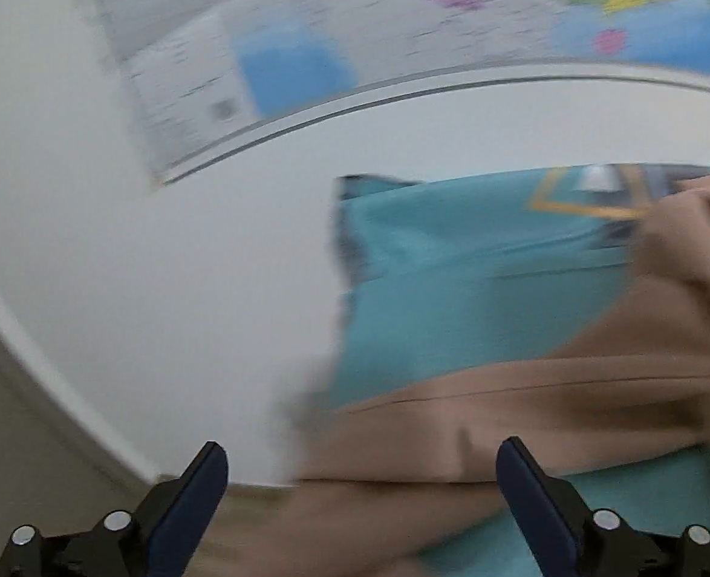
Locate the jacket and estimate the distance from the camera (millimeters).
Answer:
(540, 411), 154 millimeters

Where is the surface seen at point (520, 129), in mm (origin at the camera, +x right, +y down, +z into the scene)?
(157, -160, 313)

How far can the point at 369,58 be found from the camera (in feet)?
0.986

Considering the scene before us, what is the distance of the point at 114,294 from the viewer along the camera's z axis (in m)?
0.543

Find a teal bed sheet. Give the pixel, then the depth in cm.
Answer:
(450, 290), 29.5 cm

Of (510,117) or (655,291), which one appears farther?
(510,117)

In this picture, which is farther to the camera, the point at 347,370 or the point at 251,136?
the point at 251,136

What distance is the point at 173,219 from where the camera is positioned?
44.1 centimetres

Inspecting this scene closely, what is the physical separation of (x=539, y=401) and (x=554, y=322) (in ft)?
0.298

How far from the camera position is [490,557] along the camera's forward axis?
126 mm

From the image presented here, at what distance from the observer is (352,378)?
243mm

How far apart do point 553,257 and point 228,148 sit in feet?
1.122

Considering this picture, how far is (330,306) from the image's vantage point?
0.495 m

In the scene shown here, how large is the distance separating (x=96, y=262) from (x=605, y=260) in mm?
672

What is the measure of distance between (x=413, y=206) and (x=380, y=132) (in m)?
0.083

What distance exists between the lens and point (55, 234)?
475 millimetres

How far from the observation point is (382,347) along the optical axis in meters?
0.259

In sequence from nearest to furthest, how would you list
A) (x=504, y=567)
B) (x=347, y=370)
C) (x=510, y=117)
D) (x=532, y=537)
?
1. (x=532, y=537)
2. (x=504, y=567)
3. (x=347, y=370)
4. (x=510, y=117)

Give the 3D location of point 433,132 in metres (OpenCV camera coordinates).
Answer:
(0.075, -0.154, 0.336)
